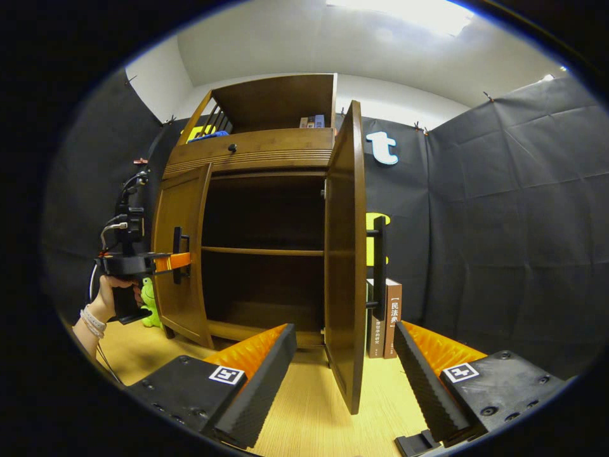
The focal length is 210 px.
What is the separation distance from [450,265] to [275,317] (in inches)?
36.66

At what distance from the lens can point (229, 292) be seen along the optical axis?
87.2cm

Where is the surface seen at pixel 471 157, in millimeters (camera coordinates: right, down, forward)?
(887, -468, 775)

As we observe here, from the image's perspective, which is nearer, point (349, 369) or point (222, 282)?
point (349, 369)

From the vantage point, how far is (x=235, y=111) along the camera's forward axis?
3.019ft

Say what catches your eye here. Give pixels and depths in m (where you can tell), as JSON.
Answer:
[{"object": "knob", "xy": [232, 148], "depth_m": 0.534}, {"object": "light wooden floor", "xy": [316, 406]}, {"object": "shelf", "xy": [262, 251], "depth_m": 0.495}]

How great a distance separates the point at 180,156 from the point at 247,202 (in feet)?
1.285

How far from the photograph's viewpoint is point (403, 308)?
1019mm

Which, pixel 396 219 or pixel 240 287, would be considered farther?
pixel 396 219

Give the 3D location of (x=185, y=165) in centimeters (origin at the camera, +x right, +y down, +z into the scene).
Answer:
(-40.2, -22.9, 56.1)

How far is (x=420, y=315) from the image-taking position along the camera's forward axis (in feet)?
3.278

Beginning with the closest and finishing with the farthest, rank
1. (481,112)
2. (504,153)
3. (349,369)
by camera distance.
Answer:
(349,369) < (504,153) < (481,112)

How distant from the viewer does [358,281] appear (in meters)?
0.187

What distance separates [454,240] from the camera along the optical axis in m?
0.868

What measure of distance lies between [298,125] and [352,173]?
97.9cm

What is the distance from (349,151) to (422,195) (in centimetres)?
109.9

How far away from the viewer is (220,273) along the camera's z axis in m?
0.884

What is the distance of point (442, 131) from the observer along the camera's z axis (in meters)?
0.996
